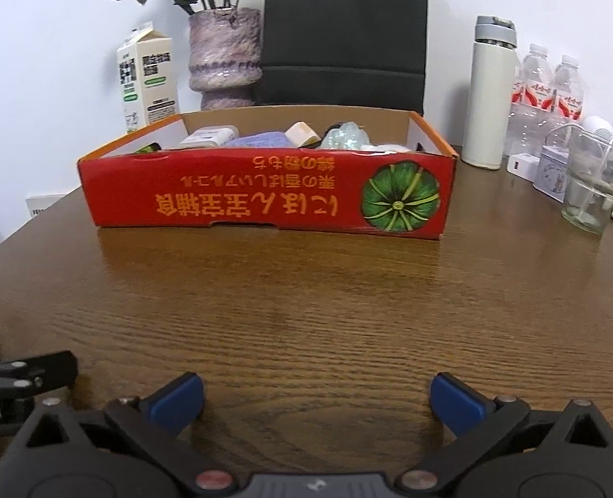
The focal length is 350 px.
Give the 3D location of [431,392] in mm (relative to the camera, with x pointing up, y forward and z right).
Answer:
(-60, 133, 53)

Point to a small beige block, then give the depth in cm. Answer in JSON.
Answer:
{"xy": [302, 133], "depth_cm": 36.2}

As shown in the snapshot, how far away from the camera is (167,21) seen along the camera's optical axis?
580 mm

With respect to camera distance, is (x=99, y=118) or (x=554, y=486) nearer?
(x=554, y=486)

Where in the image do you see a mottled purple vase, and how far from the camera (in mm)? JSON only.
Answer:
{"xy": [224, 57], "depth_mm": 489}

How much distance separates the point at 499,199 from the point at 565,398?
0.887 ft

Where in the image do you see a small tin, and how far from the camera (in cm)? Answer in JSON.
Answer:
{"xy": [552, 175], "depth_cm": 36.9}

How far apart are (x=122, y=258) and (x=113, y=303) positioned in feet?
0.192

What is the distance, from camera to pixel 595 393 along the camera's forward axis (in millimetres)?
129

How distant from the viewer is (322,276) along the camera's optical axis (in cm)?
22.3

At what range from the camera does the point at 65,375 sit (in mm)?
134

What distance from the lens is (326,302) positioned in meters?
0.200

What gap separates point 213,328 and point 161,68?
47.4 cm

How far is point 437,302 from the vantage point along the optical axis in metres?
0.199

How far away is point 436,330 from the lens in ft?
0.585

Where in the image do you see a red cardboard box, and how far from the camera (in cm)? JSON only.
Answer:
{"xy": [265, 191], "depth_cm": 25.7}

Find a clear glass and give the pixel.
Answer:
[597, 182]

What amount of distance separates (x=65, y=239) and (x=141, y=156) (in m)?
0.128

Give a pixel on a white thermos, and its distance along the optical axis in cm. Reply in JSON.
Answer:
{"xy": [492, 92], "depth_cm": 39.6}

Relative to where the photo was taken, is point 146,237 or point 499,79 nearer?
point 146,237

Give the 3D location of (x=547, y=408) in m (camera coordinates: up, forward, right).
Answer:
(-0.074, 0.127, 0.118)

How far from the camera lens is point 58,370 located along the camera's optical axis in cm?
13.1

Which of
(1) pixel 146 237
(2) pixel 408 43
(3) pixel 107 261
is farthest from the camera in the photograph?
(2) pixel 408 43
